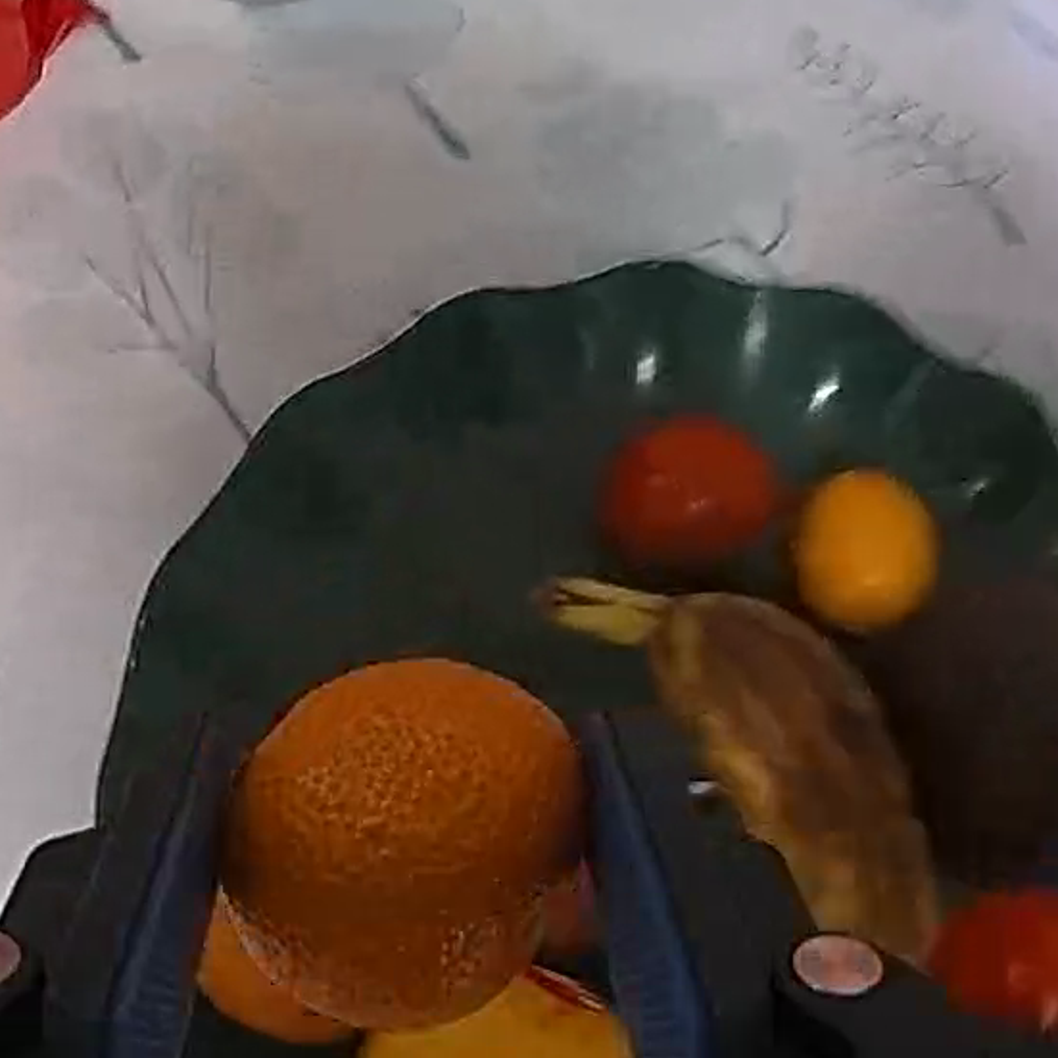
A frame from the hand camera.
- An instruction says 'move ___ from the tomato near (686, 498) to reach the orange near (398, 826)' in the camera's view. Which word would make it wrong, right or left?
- Right.
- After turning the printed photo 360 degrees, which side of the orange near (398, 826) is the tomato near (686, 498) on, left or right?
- Right.
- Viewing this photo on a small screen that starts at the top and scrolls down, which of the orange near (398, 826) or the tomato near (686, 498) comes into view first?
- The tomato.
